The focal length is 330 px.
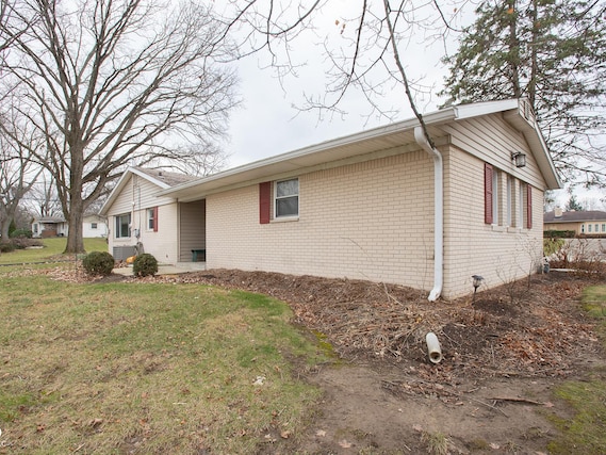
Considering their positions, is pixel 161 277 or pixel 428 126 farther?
pixel 161 277

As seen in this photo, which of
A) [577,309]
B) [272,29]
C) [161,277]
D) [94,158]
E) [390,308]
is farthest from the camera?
[94,158]

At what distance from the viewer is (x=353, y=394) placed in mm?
2913

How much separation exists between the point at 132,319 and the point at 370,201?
4.73 metres

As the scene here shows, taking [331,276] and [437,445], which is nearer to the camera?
[437,445]

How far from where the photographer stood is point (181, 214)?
12.7 metres

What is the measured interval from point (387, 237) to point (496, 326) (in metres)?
2.50

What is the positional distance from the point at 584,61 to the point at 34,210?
76.3 meters

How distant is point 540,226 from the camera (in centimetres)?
1069

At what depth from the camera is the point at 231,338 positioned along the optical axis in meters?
4.29

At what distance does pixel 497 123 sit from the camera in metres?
7.47

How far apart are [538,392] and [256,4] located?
4493mm

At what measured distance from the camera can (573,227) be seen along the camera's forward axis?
40.5m

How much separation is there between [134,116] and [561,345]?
23.0m

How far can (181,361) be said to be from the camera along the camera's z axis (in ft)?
11.6

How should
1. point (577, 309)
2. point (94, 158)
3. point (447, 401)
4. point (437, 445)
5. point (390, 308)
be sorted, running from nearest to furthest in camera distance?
point (437, 445), point (447, 401), point (390, 308), point (577, 309), point (94, 158)

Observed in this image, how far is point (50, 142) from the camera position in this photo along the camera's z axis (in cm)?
2126

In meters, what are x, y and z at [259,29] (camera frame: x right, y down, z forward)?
(-0.44, -1.98, 3.27)

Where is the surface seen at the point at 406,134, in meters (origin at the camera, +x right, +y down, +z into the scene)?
(1.76, -1.58, 5.60)

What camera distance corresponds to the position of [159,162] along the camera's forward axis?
22540mm

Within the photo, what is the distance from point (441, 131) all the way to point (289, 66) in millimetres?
3129

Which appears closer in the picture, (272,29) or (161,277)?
(272,29)

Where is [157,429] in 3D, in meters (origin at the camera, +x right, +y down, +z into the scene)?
(-1.05, 1.46, 2.34)
